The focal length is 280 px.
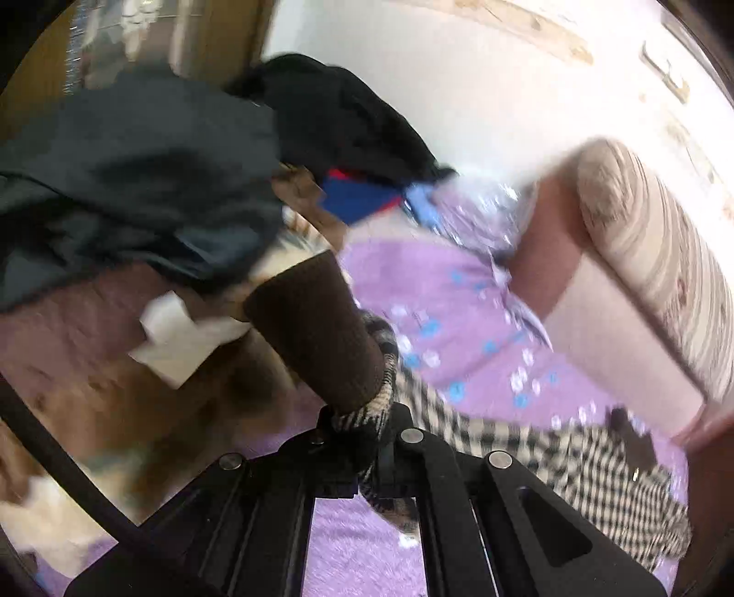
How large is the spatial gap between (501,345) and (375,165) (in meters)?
0.340

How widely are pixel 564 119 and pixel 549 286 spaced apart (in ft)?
1.362

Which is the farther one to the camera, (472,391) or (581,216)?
(581,216)

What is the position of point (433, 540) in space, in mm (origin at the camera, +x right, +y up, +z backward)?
(14, -46, -41)

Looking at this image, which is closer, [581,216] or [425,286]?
[425,286]

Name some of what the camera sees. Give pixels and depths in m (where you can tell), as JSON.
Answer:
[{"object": "white paper scrap", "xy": [178, 340], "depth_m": 0.107}, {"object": "striped cushion", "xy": [651, 257]}, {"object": "purple flowered bedsheet", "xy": [441, 312], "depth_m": 0.334}]

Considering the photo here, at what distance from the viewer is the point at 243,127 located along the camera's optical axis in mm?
136

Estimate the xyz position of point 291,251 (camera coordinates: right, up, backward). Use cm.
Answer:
(-6.5, 4.9, -24.4)

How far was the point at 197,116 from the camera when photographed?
0.103 meters

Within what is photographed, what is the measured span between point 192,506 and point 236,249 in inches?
5.91

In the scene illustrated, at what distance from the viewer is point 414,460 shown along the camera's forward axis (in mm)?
71

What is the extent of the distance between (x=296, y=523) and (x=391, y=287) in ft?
0.934

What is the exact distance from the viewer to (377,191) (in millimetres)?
427

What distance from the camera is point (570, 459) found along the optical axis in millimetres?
244

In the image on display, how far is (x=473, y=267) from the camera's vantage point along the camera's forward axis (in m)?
0.388

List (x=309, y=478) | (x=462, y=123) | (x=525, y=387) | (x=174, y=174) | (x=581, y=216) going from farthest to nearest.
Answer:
1. (x=462, y=123)
2. (x=581, y=216)
3. (x=525, y=387)
4. (x=174, y=174)
5. (x=309, y=478)

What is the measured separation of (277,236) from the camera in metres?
0.206

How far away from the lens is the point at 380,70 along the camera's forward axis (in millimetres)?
539
